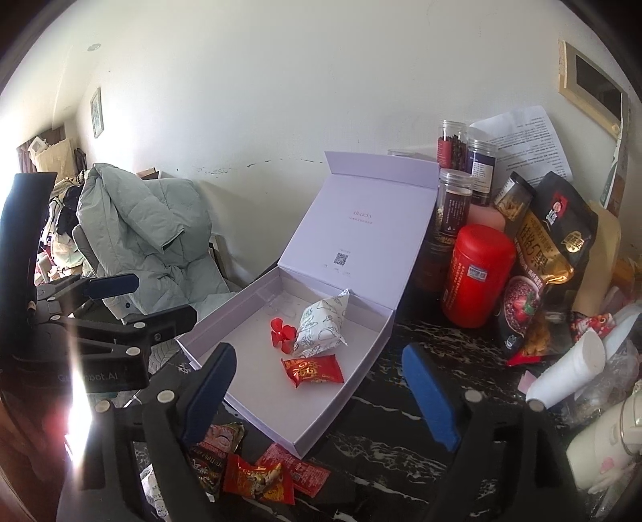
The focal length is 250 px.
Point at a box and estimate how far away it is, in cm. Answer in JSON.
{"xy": [360, 234], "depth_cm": 39.8}
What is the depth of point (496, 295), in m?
0.313
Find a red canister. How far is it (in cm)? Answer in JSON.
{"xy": [482, 262], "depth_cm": 29.1}
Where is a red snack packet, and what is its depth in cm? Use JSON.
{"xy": [322, 368], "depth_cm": 30.5}
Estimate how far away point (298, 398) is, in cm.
29.0
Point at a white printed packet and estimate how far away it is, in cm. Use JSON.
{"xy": [322, 319], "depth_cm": 32.3}
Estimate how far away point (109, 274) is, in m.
0.549
